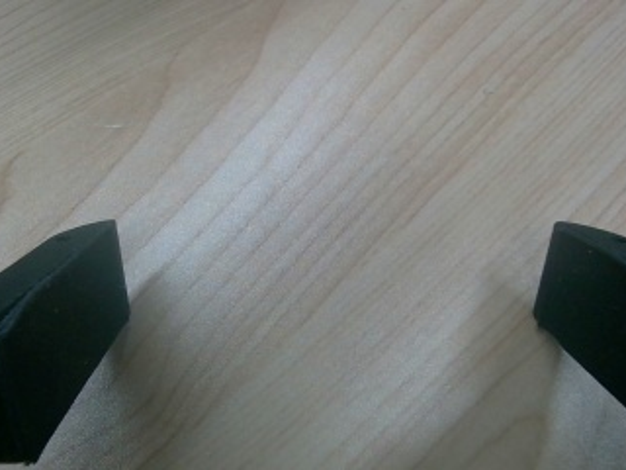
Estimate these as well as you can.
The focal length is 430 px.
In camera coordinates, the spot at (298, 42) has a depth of 16.6 cm.
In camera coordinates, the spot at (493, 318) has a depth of 12.6 cm.
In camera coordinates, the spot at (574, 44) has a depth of 16.9 cm.
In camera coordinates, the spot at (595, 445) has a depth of 9.7 cm.
